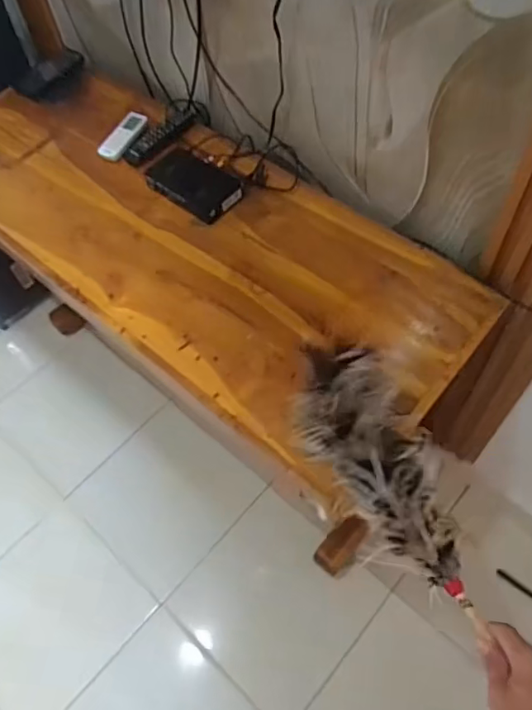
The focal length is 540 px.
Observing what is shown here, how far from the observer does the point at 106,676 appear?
53.81 inches

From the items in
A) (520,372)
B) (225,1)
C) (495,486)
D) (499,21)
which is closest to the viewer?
(499,21)

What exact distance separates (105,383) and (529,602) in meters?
1.45

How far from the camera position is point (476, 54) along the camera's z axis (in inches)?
27.55

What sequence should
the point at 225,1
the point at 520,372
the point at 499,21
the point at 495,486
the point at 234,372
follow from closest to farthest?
1. the point at 499,21
2. the point at 234,372
3. the point at 225,1
4. the point at 520,372
5. the point at 495,486

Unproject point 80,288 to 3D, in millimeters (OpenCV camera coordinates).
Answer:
(-322, -116, 941)

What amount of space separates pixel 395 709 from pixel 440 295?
36.79 inches

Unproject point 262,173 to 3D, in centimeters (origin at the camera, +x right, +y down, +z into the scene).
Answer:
(-0.7, -34.6, 103.7)

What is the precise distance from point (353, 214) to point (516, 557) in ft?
3.23

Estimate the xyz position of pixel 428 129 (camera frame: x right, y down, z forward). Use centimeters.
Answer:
(24.8, -34.5, 83.5)

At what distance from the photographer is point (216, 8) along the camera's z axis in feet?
3.12

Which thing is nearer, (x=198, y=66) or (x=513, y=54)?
(x=513, y=54)

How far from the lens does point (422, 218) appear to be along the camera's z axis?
96.8 centimetres

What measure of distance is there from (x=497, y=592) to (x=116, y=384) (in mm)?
1348

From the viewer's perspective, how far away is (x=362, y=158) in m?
0.96

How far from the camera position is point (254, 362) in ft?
2.78

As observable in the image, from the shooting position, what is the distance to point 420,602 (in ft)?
4.57

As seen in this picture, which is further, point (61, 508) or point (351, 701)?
point (61, 508)

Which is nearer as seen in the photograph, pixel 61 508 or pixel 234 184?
pixel 234 184

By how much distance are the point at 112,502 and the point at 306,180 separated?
1078mm

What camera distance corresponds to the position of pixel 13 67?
4.545ft

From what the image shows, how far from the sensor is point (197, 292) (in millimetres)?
927

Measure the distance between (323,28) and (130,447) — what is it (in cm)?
119.3
